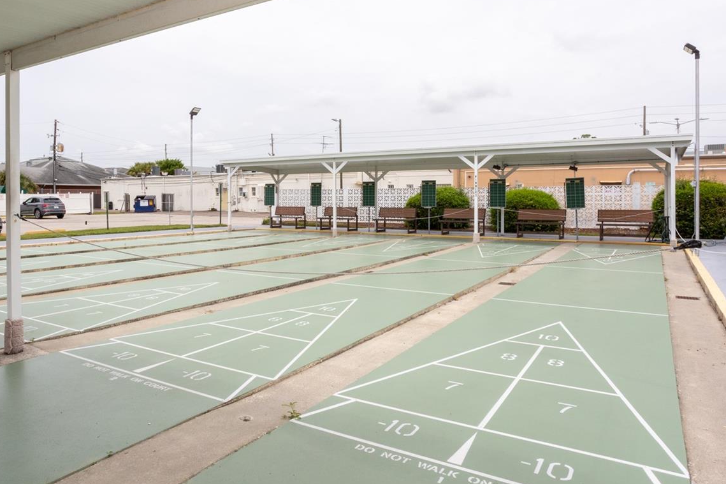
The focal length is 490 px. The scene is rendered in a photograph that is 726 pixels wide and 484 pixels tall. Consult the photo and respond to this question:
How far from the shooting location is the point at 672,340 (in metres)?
6.28

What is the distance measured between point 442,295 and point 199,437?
5772 millimetres

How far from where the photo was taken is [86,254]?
44.0ft

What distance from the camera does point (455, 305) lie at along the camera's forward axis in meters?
8.08

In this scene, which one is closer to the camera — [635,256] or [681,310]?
[681,310]

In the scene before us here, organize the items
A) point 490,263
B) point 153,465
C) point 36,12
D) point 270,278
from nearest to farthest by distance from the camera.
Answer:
point 153,465
point 36,12
point 270,278
point 490,263

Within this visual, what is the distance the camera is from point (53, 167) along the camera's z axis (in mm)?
46895

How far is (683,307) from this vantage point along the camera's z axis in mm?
8036

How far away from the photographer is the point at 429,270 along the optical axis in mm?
11607

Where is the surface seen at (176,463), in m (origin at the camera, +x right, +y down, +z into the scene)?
(-1.21, 1.42, 3.11)

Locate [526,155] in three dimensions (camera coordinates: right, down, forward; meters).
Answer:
(5.84, -3.16, 18.47)

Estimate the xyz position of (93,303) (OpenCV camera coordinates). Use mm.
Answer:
(-4427, 1008, 7646)

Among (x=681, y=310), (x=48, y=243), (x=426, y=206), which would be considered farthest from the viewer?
(x=426, y=206)

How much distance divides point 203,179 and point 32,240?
33.6 metres

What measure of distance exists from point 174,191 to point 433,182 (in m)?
35.9

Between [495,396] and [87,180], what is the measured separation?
2396 inches

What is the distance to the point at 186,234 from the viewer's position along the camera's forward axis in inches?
834

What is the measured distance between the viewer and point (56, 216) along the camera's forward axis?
31.2 metres

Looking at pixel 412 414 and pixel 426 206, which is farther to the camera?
pixel 426 206

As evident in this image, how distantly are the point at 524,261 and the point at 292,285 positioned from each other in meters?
6.66

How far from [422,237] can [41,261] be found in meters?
13.3

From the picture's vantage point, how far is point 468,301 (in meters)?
8.39
